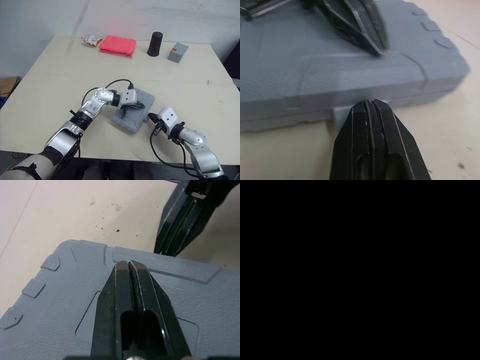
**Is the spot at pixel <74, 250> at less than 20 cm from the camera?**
Yes

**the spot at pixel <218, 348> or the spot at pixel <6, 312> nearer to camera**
The spot at pixel <218, 348>

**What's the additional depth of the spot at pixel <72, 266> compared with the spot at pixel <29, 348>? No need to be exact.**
3 cm

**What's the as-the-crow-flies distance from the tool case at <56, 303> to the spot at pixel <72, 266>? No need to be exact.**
3 cm

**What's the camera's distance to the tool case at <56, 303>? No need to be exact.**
10 cm

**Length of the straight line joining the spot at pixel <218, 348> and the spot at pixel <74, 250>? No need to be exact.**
12 cm

